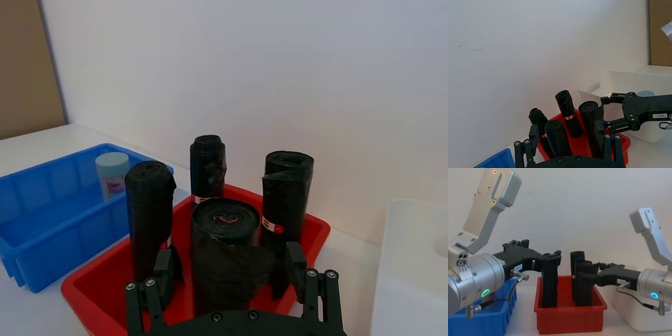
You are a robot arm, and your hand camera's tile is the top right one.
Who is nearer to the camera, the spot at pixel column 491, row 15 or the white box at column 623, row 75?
the spot at pixel column 491, row 15
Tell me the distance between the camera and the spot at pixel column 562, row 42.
54.4 cm
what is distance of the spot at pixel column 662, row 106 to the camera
23.4 cm
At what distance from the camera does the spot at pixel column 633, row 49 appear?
75.6 cm
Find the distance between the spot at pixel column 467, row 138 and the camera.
44.0 cm
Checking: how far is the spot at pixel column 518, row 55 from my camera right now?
47.4 cm
